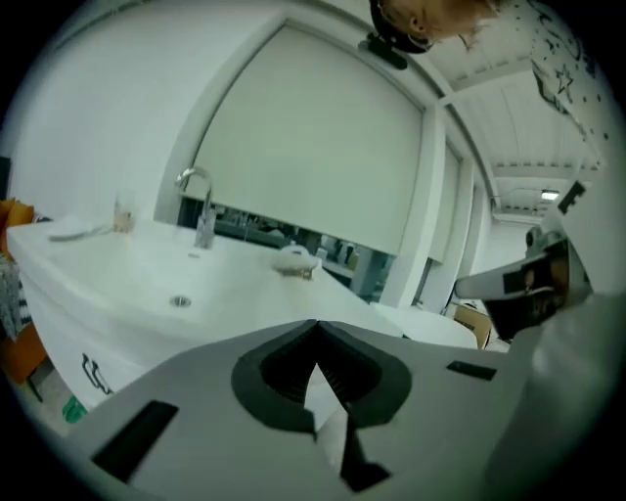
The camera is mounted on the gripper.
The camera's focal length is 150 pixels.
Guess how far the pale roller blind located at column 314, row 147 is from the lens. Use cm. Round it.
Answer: Roughly 77 cm.
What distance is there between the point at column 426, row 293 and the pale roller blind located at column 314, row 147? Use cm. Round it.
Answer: It comes to 222 cm.
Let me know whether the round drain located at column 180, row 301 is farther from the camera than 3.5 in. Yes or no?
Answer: yes
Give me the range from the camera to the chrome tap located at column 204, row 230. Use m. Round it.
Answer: 0.44 m.
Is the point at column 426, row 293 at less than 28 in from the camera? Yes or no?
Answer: no
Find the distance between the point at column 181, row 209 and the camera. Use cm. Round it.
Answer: It's about 63 cm away.
